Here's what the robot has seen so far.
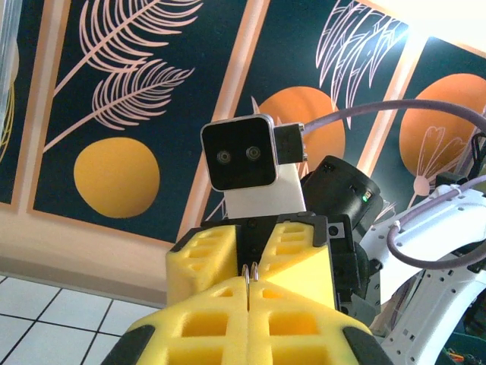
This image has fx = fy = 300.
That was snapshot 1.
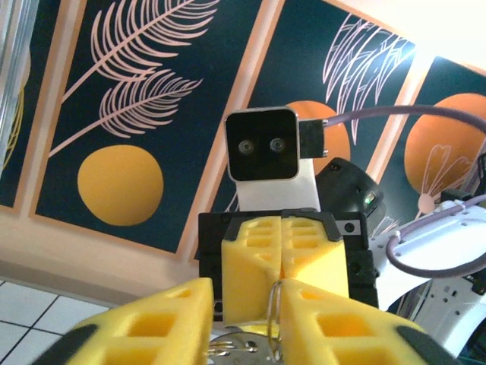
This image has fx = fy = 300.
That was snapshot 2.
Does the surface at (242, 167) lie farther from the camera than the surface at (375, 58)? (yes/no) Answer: no
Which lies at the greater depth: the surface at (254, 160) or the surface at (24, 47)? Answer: The surface at (24, 47) is deeper.
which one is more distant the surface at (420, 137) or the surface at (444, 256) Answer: Probably the surface at (420, 137).
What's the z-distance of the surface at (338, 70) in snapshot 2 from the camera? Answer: The camera is 63.4 cm from the surface at (338, 70) in snapshot 2.
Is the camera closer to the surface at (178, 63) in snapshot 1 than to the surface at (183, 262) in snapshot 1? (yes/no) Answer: no
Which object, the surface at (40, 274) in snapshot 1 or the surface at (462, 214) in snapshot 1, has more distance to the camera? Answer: The surface at (40, 274) in snapshot 1 sits farther back.
